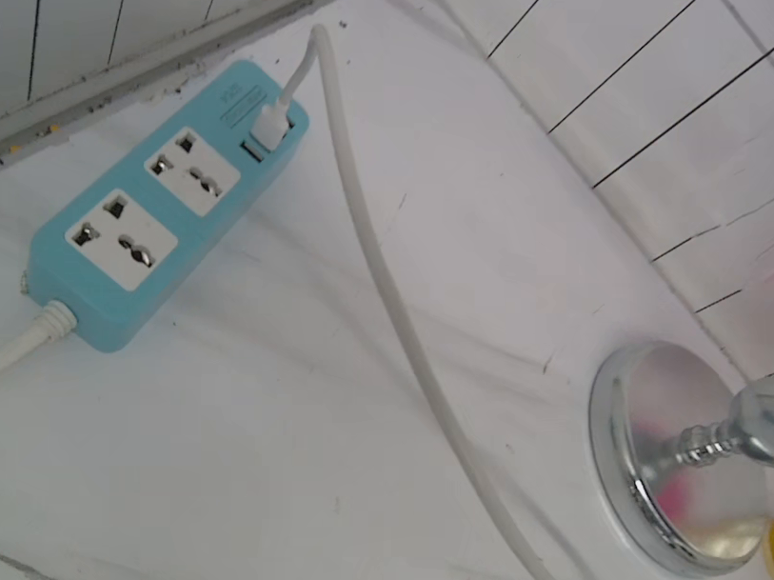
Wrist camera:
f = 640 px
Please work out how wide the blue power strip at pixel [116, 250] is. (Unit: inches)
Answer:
2.1 in
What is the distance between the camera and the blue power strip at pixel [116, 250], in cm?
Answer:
26.1 cm
